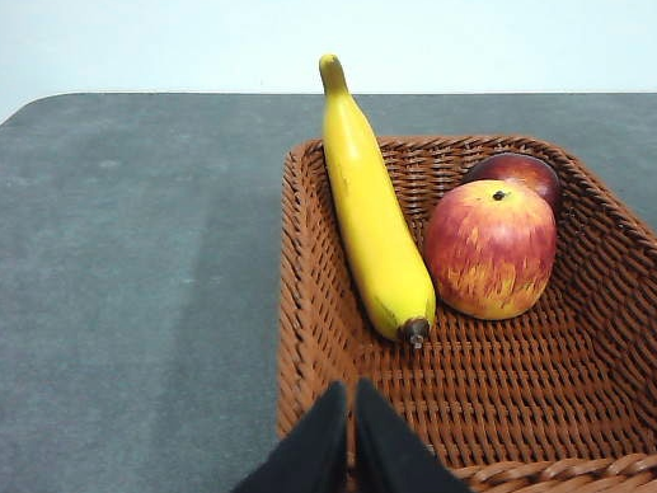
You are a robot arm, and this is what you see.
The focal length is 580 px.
<question>Between the darker red fruit at pixel (520, 173) and the wicker basket at pixel (647, 336), which is at greater depth?
A) the wicker basket B) the darker red fruit</question>
<answer>B</answer>
<question>Along the viewing direction, how far away is the yellow banana at pixel (374, 220)?
A) 215 mm B) 327 mm</question>
<answer>B</answer>
<question>Please compare the surface at (203, 179) and the red-yellow apple at pixel (491, 249) and say which is nearer to the camera.
A) the red-yellow apple at pixel (491, 249) B) the surface at (203, 179)</question>
<answer>A</answer>
<question>At what distance from the camera does the surface at (200, 306) appear?
A) 149 mm B) 533 mm C) 349 mm D) 228 mm</question>
<answer>C</answer>
<question>Depth to the surface at (383, 0), please.
A) 700 mm B) 1017 mm</question>
<answer>A</answer>
<question>Need the closer of the surface at (578, 127) and the surface at (447, 245) to the camera.
A) the surface at (447, 245) B) the surface at (578, 127)</question>
<answer>A</answer>
<question>Is the surface at (477, 150) set back farther from the camera than the surface at (623, 243)?
A) Yes B) No</question>
<answer>A</answer>
